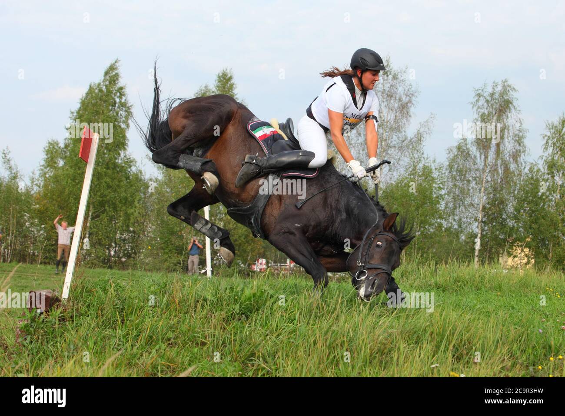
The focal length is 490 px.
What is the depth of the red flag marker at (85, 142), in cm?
491.0
